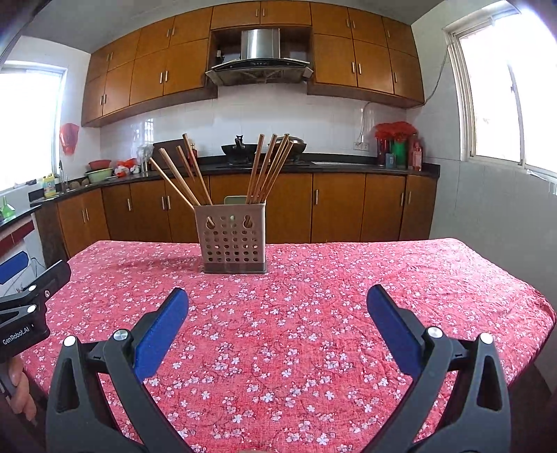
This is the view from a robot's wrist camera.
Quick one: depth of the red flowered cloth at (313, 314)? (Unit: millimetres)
313 millimetres
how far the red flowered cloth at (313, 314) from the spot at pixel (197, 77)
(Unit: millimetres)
1986 millimetres
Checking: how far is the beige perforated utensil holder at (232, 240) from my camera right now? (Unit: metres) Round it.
0.41 metres
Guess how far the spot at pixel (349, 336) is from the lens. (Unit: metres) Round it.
0.26 metres
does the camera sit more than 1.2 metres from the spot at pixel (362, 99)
yes
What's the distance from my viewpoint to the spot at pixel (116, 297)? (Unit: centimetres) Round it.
31 centimetres
